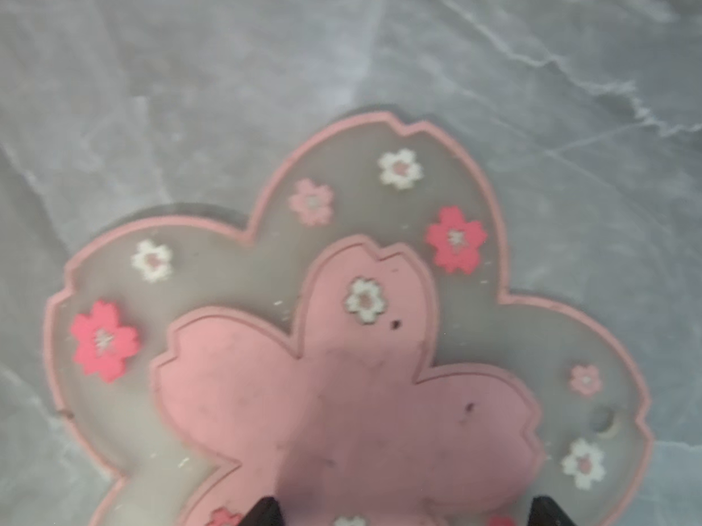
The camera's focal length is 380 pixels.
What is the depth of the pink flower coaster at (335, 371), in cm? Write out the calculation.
Real size ~ 15.5 cm
Opposite edges: (51, 387), (640, 376)
Apparent size = sqrt((640 - 51)**2 + (387 - 376)**2) = 589 px
Depth = focal length * real size / apparent size = 380 * 15.5 / 589 = 10.0 cm
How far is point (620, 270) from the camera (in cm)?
10.1
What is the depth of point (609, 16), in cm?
9.9
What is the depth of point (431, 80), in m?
0.099
